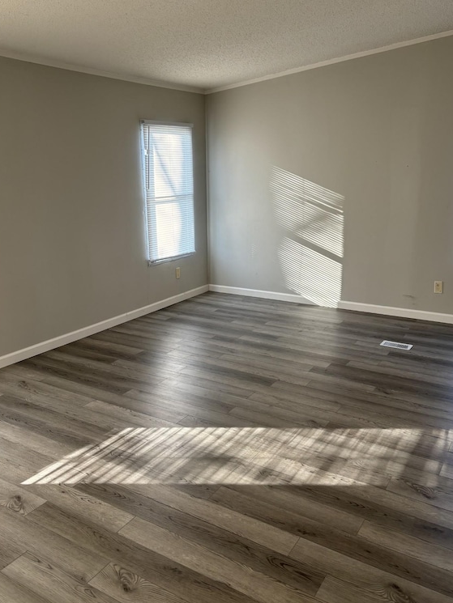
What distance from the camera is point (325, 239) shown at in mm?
5126

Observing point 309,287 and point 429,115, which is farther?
point 309,287

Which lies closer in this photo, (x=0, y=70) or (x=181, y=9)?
(x=181, y=9)

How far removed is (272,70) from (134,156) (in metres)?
1.66

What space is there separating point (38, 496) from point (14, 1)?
2.65 meters

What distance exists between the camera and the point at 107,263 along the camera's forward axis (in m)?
4.67

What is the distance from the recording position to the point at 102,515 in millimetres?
2163

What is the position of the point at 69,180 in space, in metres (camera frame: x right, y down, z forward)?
(-1.38, -1.07, 4.18)

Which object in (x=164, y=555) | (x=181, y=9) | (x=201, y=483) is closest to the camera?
(x=164, y=555)

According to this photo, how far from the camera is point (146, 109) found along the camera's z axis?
16.0 feet

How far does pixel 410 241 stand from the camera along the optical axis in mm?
4640

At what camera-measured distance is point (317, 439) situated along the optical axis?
2.73 meters

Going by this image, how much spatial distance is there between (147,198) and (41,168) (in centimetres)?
130

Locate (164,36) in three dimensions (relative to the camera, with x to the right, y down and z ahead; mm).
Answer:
(-453, -1932, 3433)

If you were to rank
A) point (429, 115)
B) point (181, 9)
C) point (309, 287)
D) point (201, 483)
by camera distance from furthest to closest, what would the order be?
point (309, 287) → point (429, 115) → point (181, 9) → point (201, 483)

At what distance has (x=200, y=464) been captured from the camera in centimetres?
251

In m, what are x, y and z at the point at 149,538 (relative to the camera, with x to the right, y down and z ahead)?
(-0.32, 0.98, 2.03)

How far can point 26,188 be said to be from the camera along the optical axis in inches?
150

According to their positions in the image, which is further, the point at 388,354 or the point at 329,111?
the point at 329,111

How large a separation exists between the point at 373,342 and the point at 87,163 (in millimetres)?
3001

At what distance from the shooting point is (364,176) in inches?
188

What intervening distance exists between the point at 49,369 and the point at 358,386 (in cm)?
234

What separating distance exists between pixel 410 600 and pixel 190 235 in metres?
4.55
